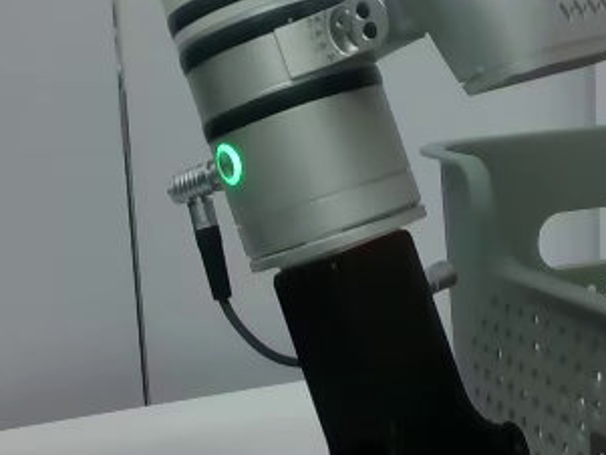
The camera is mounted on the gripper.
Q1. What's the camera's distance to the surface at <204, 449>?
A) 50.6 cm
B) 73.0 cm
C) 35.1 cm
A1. B

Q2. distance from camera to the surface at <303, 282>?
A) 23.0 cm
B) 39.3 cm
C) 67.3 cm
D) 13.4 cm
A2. B

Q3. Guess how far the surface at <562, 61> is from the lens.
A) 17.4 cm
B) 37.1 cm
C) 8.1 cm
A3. B

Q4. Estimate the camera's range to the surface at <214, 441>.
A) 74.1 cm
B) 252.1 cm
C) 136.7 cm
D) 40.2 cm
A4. A

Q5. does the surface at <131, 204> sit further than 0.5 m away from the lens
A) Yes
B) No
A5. A

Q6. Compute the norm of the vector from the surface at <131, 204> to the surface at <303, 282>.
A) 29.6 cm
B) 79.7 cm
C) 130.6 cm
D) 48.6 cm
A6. D

